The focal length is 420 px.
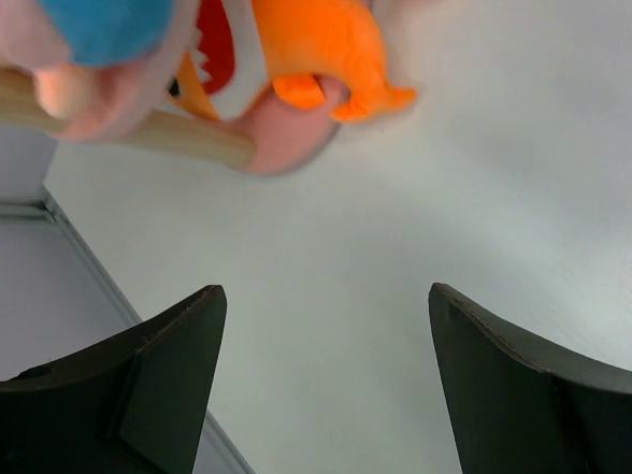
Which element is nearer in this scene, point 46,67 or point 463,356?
point 463,356

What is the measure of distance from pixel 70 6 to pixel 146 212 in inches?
14.90

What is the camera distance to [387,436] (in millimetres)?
353

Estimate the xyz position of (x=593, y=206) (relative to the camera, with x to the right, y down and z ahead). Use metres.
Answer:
(0.185, -0.020, 0.274)

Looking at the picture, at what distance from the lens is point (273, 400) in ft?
1.37

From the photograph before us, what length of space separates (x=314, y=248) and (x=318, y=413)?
154 mm

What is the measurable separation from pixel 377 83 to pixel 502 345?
264 millimetres

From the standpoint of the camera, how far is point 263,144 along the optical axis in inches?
15.14

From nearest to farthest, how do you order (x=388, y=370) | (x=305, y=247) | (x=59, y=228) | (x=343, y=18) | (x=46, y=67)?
1. (x=46, y=67)
2. (x=343, y=18)
3. (x=388, y=370)
4. (x=305, y=247)
5. (x=59, y=228)

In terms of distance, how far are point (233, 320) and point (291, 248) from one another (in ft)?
0.35

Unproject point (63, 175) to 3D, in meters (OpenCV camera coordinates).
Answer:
(-0.367, -0.089, 0.613)

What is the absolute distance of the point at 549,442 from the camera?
66 mm

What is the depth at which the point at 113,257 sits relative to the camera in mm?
552

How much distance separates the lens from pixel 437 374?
330 mm

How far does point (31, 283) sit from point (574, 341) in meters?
0.62

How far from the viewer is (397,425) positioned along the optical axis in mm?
348

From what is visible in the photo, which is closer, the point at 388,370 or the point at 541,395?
the point at 541,395

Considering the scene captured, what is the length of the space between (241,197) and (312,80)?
5.81 inches

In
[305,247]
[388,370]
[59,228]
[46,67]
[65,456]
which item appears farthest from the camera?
[59,228]

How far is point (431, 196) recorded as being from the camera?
1.087 feet

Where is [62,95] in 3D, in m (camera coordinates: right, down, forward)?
(-0.123, -0.069, 0.204)

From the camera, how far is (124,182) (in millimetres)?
538
